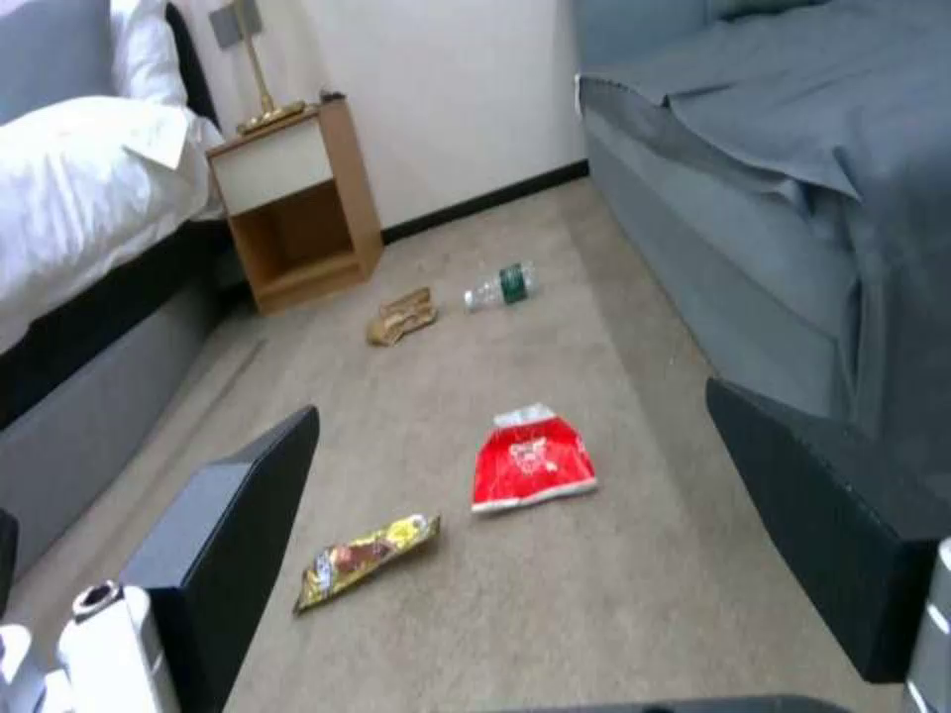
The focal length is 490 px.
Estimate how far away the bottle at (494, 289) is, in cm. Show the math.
Real size ≈ 17.5 cm
Endpoints: (464, 300), (536, 276)
Size in the image = √((536 − 464)² + (300 − 276)²) = 76 px
Depth = focal length × real size ÷ size in the image = 490 × 17.5 ÷ 76 = 112.8 cm
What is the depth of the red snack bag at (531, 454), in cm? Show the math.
Real size ≈ 14.7 cm
Endpoints: (476, 468), (582, 443)
Size in the image = √((582 − 476)² + (468 − 443)²) = 109 px
Depth = focal length × real size ÷ size in the image = 490 × 14.7 ÷ 109 = 66.1 cm
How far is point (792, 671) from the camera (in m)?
0.410
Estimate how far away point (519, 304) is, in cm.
115.3
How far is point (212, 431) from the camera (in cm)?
112.0
